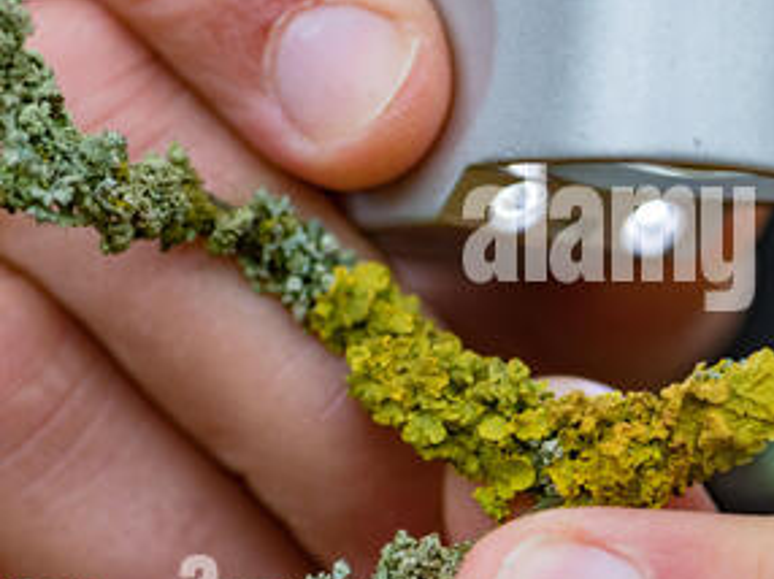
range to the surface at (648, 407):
141 mm
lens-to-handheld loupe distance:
141 mm
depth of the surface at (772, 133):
141 mm
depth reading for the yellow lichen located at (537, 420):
146 mm
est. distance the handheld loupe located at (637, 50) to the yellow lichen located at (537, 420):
29 mm
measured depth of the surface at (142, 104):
190 mm
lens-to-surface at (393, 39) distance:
165 mm
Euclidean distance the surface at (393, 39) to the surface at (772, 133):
40 mm
